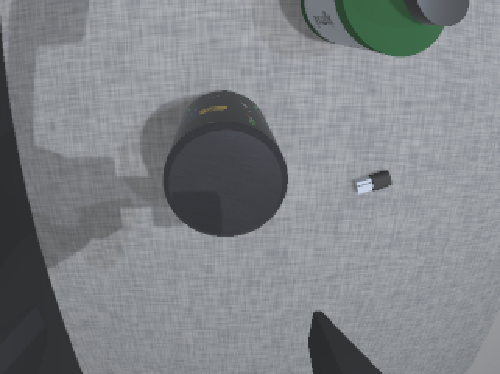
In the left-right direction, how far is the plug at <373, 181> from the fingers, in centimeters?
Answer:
right 15.4
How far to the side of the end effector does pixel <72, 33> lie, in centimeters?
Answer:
left 10.6
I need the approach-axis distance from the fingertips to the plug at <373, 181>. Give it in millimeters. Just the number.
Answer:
209
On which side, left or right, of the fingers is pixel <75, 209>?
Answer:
left
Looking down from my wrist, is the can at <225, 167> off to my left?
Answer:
no
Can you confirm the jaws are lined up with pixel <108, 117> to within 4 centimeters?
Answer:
no
